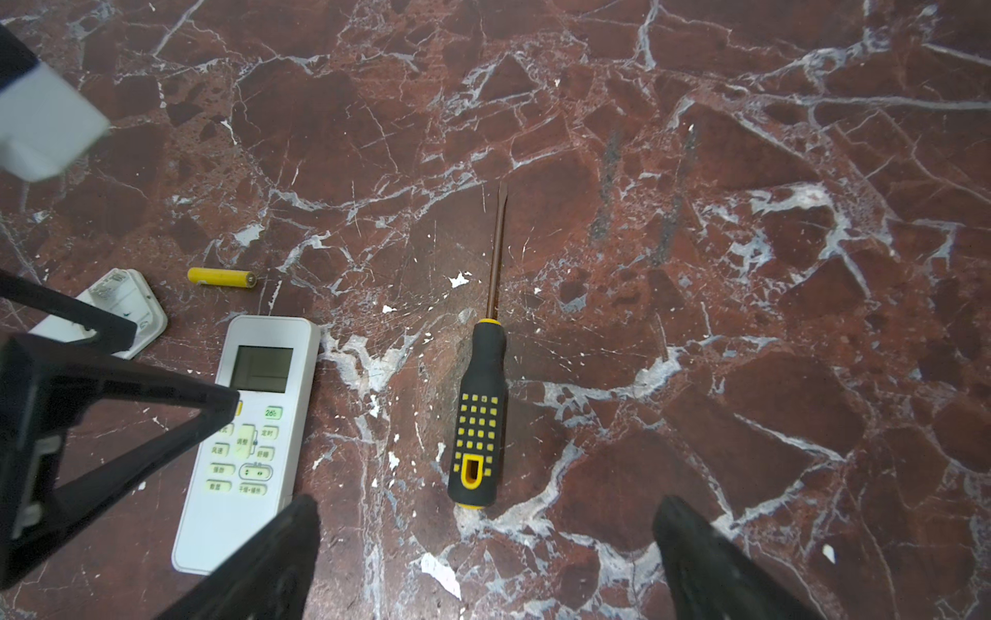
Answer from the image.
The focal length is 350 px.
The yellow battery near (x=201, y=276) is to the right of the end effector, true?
nope
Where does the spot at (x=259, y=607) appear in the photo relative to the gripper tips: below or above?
In the photo, the spot at (x=259, y=607) is below the gripper tips.
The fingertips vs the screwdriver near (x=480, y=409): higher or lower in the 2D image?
The fingertips are lower in the 2D image.
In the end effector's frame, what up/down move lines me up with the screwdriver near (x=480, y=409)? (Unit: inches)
You'd move 1.5 inches down.
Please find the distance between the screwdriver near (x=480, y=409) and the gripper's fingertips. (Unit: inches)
3.6 inches in a straight line.
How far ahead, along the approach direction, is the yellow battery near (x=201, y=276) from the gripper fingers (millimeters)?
Roughly 162 millimeters ahead of the tips.
